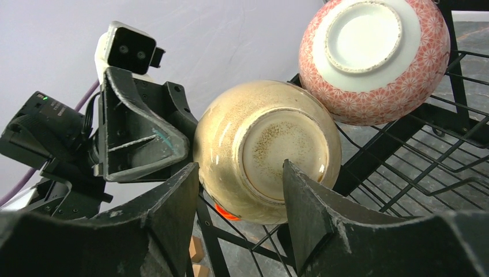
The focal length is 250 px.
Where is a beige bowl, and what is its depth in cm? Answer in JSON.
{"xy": [265, 125], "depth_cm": 15.1}
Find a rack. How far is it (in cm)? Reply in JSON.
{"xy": [435, 147], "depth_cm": 35.5}
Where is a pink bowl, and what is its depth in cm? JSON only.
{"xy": [374, 56], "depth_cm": 16.3}
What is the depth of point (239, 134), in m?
0.15
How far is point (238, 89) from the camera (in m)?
0.17
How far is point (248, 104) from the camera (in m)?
0.16
